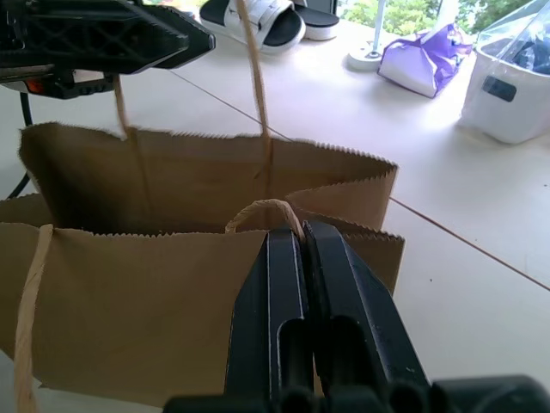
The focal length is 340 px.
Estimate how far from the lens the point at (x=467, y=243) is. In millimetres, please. 300
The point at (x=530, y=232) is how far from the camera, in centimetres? 30
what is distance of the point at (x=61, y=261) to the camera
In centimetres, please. 12
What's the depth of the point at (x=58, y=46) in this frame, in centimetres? 14
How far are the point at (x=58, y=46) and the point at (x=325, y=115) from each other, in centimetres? 35
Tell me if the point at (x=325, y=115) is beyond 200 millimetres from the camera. yes
